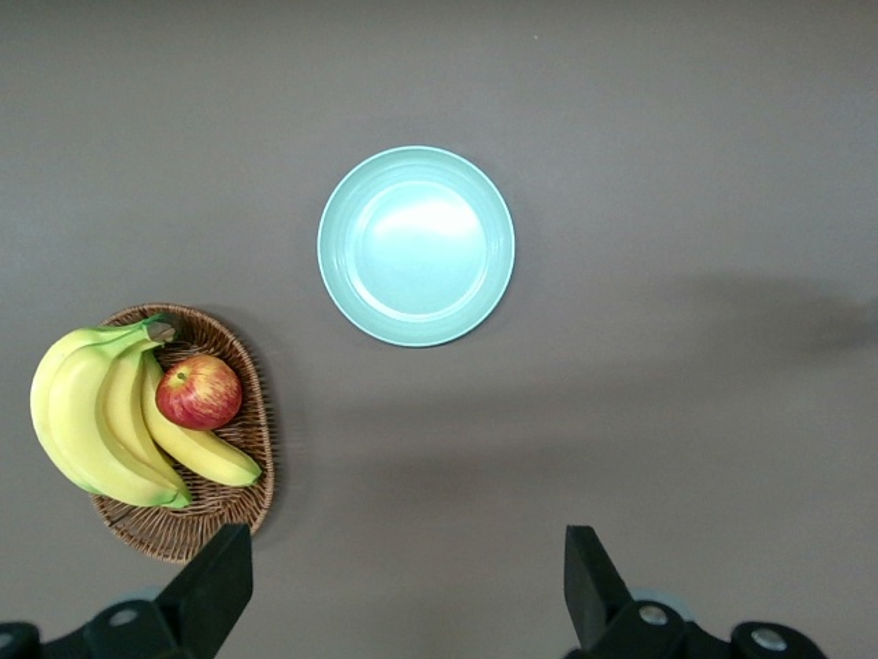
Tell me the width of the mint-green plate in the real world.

Around 19.5 centimetres across.

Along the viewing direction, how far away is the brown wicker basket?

Roughly 57.6 centimetres from the viewpoint.

